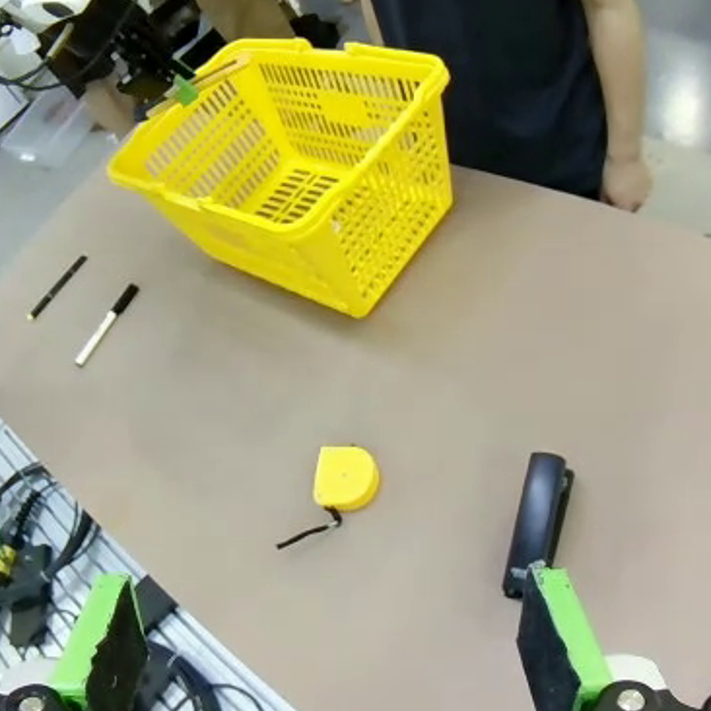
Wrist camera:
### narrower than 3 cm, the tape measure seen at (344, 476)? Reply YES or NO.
NO

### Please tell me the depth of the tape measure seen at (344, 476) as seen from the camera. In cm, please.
roughly 64.1 cm

